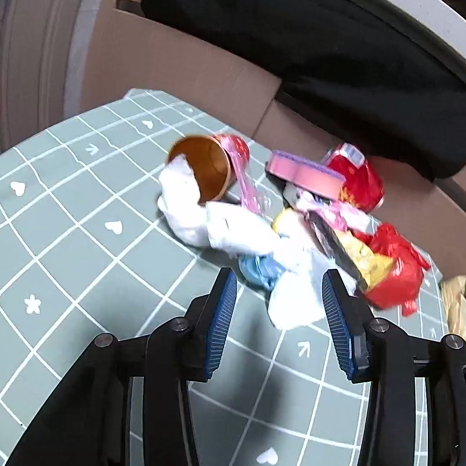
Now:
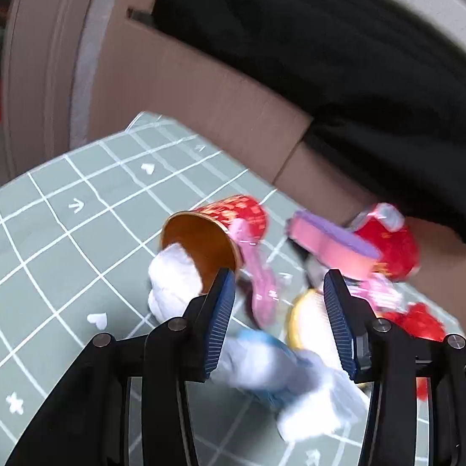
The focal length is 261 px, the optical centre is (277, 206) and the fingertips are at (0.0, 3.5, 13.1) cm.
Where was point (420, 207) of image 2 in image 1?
[380, 146]
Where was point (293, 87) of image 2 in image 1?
[264, 55]
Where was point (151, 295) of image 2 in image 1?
[160, 199]
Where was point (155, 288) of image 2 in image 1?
[163, 194]
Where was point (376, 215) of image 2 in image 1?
[342, 154]
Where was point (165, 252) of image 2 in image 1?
[171, 164]
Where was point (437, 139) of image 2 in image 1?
[391, 88]
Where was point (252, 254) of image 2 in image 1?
[240, 173]
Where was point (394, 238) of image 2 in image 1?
[359, 174]
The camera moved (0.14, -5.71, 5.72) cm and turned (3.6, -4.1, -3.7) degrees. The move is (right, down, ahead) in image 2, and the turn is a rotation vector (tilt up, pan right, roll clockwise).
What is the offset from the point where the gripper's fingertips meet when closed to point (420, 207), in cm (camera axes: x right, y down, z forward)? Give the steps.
Match in image 1: (380, 146)
Lens distortion: too large to triangulate
Depth by eye ≈ 29.3 cm
Right of the camera ≈ 18.1 cm
Down from the camera ≈ 0.1 cm
From the fingertips = (right, down, depth) - fingertips = (18.1, 0.1, 29.3) - (0.0, 3.5, 13.1) = (18.1, -3.4, 16.2) cm
Between the fingers? no
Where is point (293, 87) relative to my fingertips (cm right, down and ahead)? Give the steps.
Match in image 1: (264, 55)
Lens distortion: too large to triangulate
Depth by eye ≈ 29.7 cm
Right of the camera ≈ 2.0 cm
Down from the camera ≈ -14.6 cm
From the fingertips = (right, down, depth) - fingertips = (2.0, -14.6, 29.7) - (0.0, 3.5, 13.1) = (2.0, -18.1, 16.6) cm
Between the fingers? no
